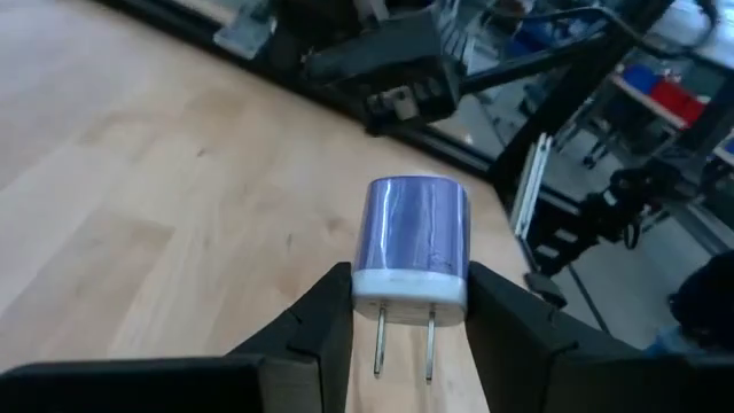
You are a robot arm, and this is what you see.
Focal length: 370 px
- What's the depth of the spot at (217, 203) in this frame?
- 287 millimetres.
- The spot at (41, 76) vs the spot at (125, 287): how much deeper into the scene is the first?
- 84 millimetres.
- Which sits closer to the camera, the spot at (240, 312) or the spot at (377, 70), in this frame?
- The spot at (377, 70).
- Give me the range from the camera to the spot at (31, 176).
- 231 millimetres.
